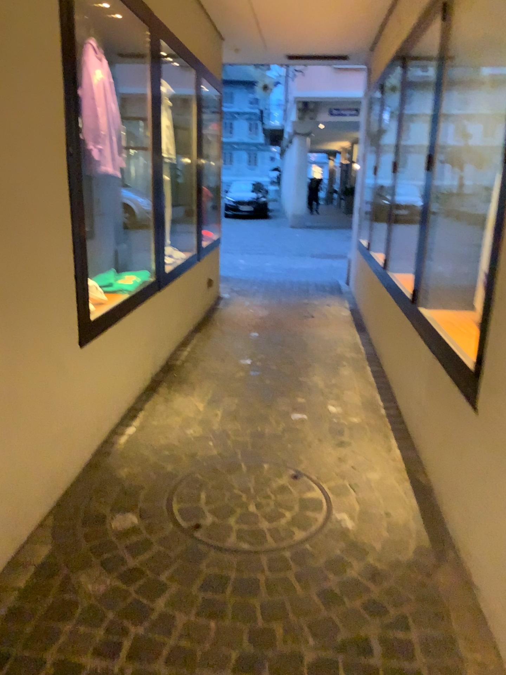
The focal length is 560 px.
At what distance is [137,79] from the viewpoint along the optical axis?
130 inches

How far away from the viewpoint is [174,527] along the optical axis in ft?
6.75

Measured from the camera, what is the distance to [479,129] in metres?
2.64

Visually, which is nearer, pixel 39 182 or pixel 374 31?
pixel 39 182

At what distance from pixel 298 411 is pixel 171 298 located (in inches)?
54.5

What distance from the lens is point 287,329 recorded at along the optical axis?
4.66 m

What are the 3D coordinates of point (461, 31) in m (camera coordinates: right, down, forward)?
(0.97, -1.39, 2.59)

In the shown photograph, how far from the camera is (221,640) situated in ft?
5.05

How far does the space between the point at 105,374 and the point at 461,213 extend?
1944 millimetres

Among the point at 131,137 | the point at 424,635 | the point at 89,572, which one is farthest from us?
the point at 131,137

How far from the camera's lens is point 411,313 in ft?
8.39

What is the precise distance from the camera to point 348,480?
2.42 metres

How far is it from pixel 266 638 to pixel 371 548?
574 mm

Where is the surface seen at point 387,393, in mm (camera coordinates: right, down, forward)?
(803, 372, 3309)

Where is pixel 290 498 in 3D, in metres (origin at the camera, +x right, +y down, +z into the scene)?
(0.15, 0.68, 2.27)

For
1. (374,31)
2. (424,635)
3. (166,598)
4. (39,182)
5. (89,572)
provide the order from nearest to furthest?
(424,635), (166,598), (89,572), (39,182), (374,31)

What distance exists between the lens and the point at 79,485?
7.64 feet

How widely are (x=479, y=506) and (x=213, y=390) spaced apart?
191 cm

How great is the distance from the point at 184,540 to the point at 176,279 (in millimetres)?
2427

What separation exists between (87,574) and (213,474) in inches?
29.4

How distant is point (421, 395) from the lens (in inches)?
96.5

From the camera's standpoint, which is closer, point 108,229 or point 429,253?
point 429,253

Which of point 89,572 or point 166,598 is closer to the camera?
point 166,598
